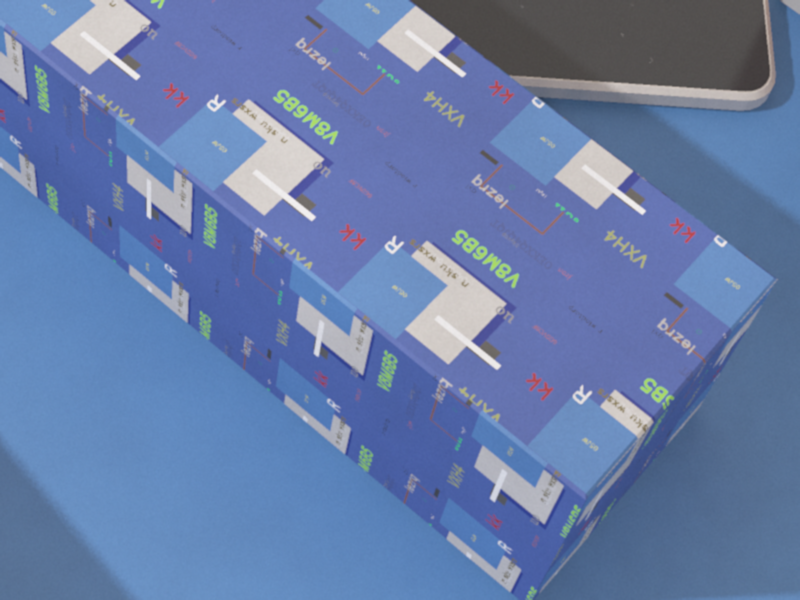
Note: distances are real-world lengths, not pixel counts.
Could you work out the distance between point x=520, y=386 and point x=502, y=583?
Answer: about 7 cm
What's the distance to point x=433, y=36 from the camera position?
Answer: about 45 cm
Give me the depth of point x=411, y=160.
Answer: about 44 cm
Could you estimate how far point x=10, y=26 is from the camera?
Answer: about 44 cm
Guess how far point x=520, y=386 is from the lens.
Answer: about 41 cm
